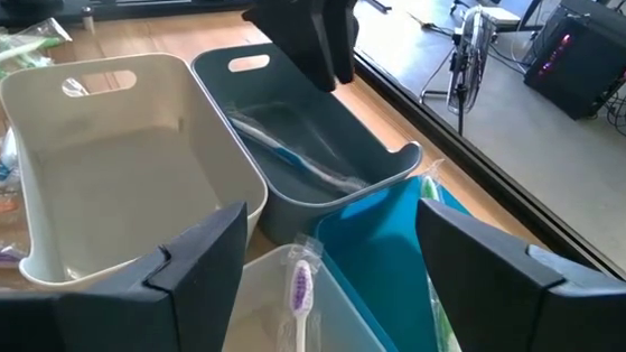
### If this photo were turned upside down, which would then appear higher in it: the purple-headed toothbrush at (x=301, y=284) or the wrapped toothbrush at (x=297, y=161)?
[a] the wrapped toothbrush
[b] the purple-headed toothbrush
b

### Cropping slivers off the image's lower edge, which object is lost sooner, the purple-headed toothbrush at (x=301, y=284) or the wrapped toothbrush at (x=297, y=161)?
[a] the wrapped toothbrush
[b] the purple-headed toothbrush
b

